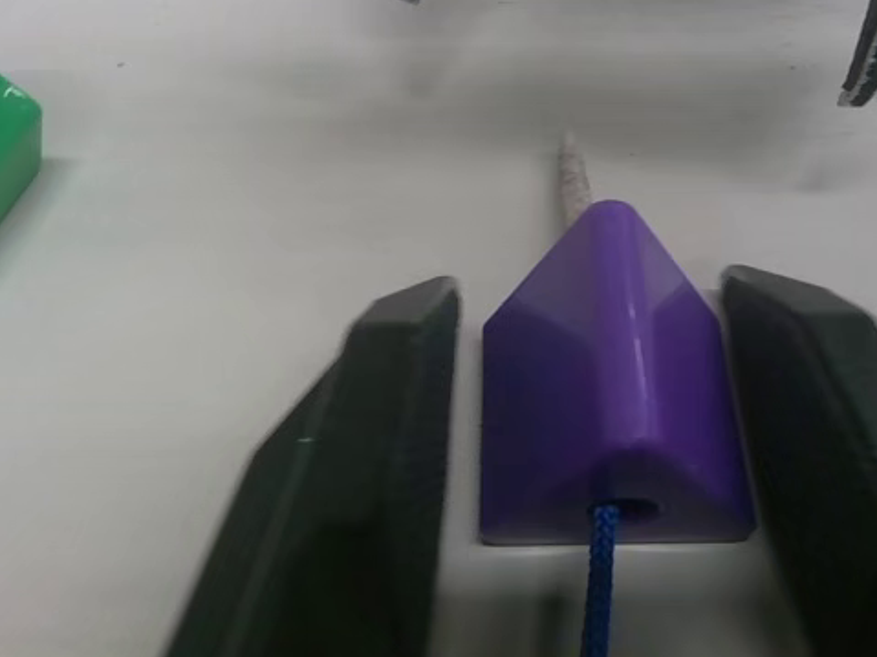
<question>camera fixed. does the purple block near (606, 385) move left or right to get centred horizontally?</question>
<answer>left</answer>
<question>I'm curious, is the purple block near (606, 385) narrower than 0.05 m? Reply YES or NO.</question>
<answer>YES</answer>
